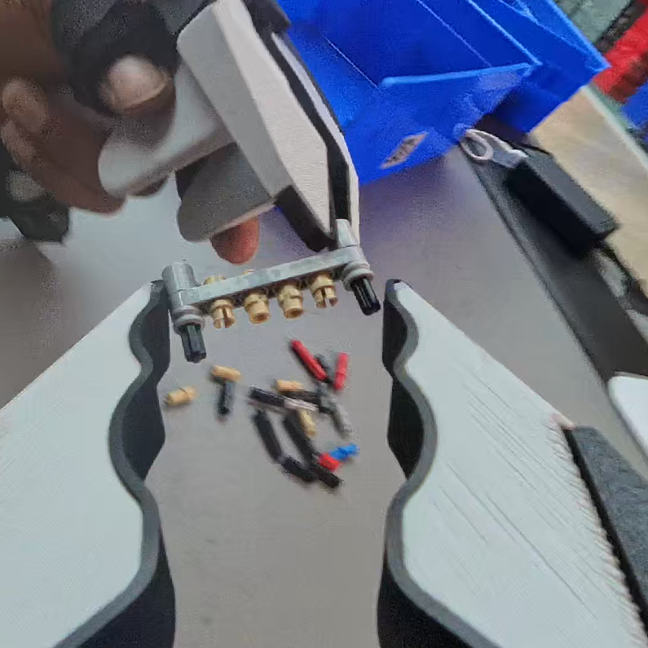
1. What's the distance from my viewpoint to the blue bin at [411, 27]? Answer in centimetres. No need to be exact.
59 cm
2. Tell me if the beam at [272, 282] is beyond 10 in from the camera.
no
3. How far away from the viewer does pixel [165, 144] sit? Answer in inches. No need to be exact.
7 in
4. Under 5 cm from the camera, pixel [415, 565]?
no
